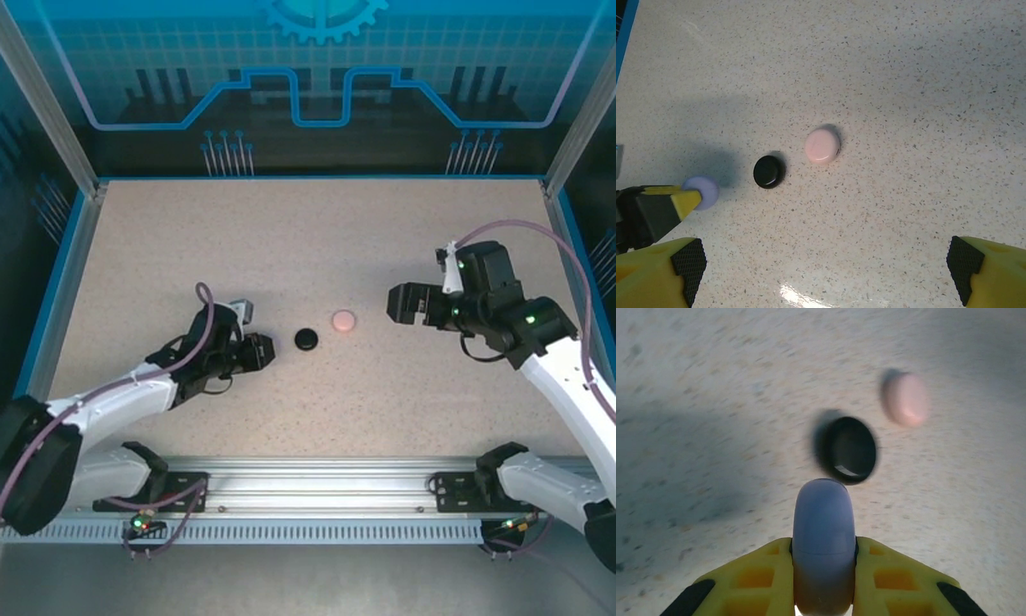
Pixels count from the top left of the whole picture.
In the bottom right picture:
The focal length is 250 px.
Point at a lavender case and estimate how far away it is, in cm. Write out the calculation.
Position in the image: (823, 520)
Endpoints: (792, 547), (855, 547)
Apparent size = 855 - 792 = 63 px
Real size ≈ 1.9 cm
Depth = focal length × real size / apparent size = 250 × 1.9 / 63 = 7.5 cm
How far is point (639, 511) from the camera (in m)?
0.118
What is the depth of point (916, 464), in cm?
23.6
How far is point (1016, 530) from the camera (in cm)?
33.5
